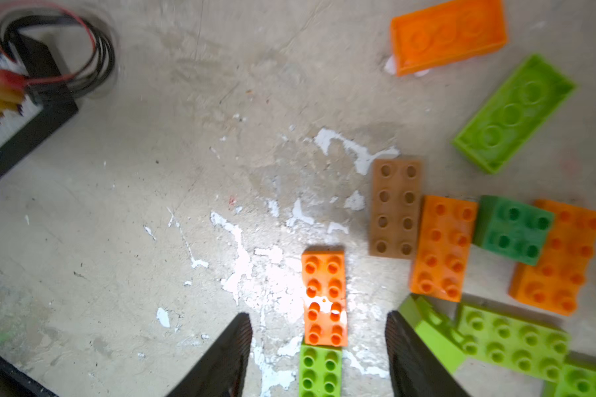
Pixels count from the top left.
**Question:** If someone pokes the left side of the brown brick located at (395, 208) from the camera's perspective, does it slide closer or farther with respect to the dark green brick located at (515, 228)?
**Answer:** closer

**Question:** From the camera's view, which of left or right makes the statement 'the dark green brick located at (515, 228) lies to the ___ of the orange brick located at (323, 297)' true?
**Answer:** right

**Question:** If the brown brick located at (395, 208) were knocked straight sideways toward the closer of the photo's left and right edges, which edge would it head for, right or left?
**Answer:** right

